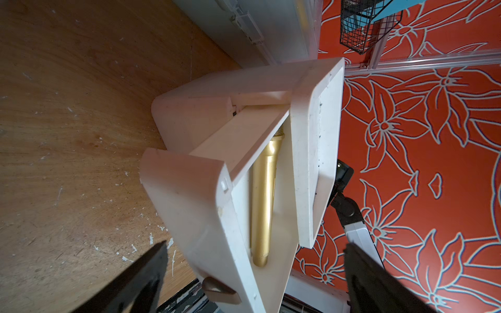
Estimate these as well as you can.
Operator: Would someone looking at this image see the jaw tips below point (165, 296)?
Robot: no
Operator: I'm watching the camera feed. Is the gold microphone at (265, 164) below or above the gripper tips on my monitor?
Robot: above
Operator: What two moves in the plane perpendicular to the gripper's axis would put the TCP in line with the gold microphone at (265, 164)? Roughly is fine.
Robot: 2 centimeters right, then 4 centimeters down
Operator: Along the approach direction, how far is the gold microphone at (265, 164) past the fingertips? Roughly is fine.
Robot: about 15 centimeters
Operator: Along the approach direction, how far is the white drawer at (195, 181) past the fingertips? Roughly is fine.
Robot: about 2 centimeters
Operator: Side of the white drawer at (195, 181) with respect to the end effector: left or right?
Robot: left
